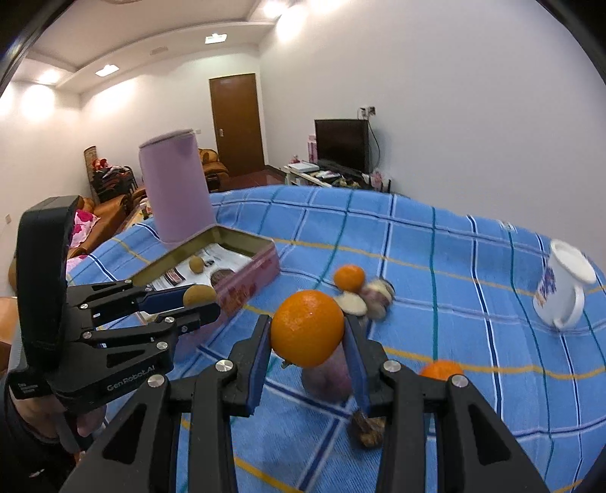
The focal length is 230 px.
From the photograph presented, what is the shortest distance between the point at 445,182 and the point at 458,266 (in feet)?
3.896

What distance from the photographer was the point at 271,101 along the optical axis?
3.152 m

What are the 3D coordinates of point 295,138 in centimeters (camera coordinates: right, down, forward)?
(-14.9, -166.9, 286.4)

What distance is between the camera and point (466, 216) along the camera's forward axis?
0.338 metres

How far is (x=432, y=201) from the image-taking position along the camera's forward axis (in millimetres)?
1338

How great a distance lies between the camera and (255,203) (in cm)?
47.1

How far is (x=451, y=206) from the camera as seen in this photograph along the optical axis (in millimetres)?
1215

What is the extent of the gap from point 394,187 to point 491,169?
31.72 inches

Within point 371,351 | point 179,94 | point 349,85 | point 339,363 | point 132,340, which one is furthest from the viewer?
point 179,94

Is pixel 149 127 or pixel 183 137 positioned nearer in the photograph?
pixel 183 137

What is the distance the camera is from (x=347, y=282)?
282 mm

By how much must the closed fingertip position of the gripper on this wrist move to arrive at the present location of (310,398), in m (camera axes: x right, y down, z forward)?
(0.002, 0.083, 0.049)

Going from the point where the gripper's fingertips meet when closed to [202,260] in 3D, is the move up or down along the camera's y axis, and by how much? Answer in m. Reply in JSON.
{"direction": "up", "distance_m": 0.038}

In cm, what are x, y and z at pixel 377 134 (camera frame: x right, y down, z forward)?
(55.8, -99.0, 156.1)

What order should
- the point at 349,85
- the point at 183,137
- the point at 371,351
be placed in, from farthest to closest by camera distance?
1. the point at 349,85
2. the point at 183,137
3. the point at 371,351

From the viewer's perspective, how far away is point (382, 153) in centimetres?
160.2

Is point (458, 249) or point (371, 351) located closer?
point (371, 351)

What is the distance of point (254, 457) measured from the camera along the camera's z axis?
0.429 feet

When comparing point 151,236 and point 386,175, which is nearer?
point 151,236

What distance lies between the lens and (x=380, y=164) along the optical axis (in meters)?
1.661

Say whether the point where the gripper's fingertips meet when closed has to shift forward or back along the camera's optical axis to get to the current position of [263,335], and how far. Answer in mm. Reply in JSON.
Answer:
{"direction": "back", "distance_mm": 31}

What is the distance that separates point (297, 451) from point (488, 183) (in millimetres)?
1392

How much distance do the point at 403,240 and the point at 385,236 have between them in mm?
30

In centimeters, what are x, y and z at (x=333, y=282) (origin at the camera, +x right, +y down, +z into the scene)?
(3.6, 2.7, 30.0)

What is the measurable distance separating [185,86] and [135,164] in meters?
1.684

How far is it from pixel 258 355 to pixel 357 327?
45mm

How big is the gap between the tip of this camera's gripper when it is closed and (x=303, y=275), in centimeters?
19.3
